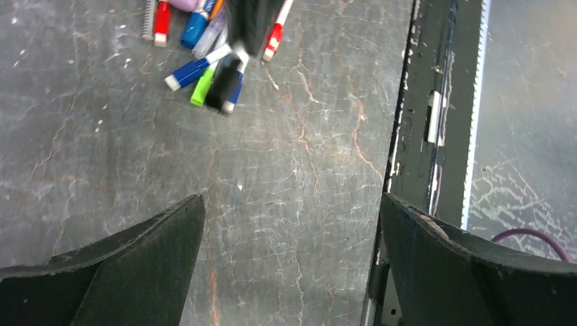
Is the spot at (410, 289) nearer the camera than the spot at (196, 15) is? yes
Is the spot at (169, 71) nearer the camera than the spot at (392, 126) is? yes
Is the spot at (215, 109) nearer the camera than the spot at (377, 207) is? yes
Estimate the camera's range to the spot at (23, 123). Tell me briefly. Estimated at 9.5 inches.
How far apart, point to point, are the spot at (377, 207) and the spot at (410, 289)? Tell me briefly. Roughly 9.4 inches in a straight line.
